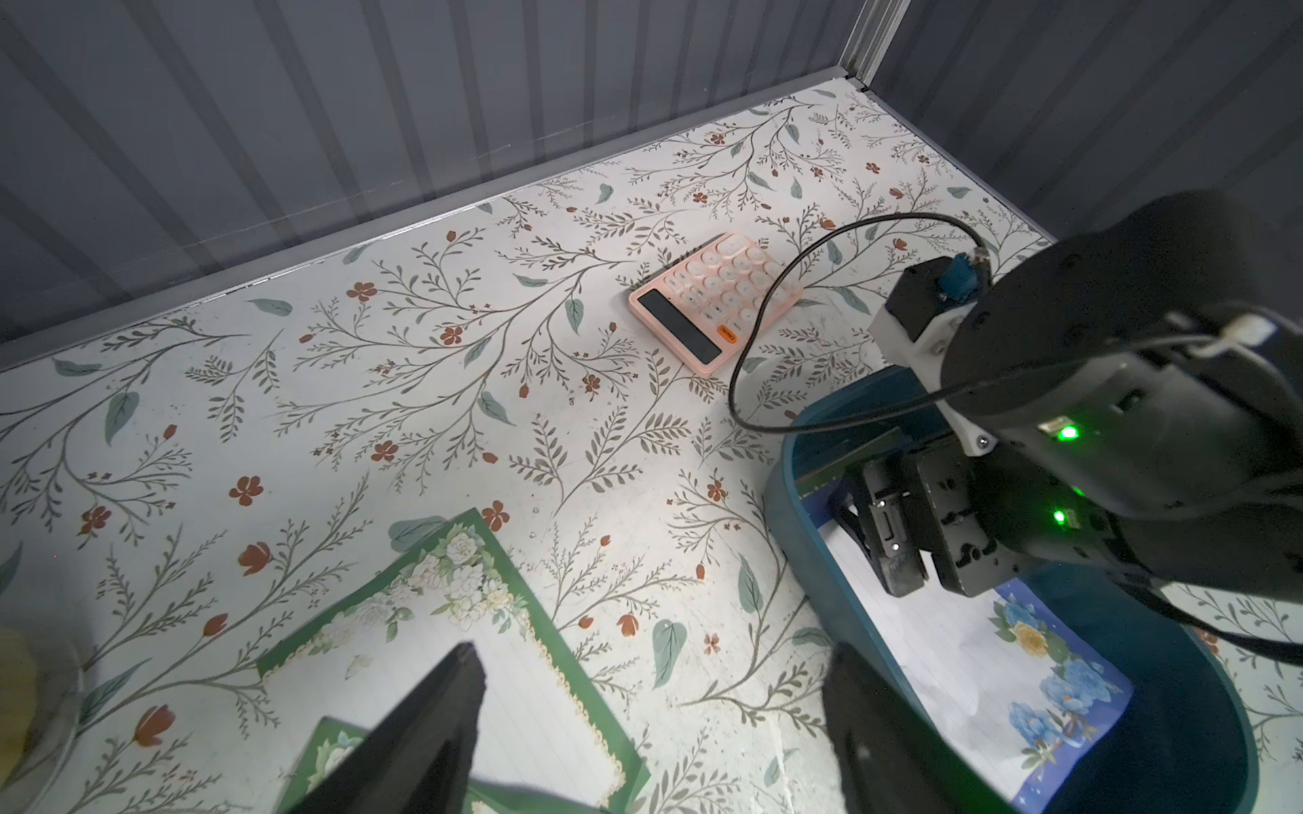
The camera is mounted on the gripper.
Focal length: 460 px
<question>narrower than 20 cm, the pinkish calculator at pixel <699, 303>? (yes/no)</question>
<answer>Yes</answer>
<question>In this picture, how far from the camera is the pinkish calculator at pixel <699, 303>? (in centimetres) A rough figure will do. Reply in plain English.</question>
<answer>The pinkish calculator at pixel <699, 303> has a depth from the camera of 36 cm.</answer>
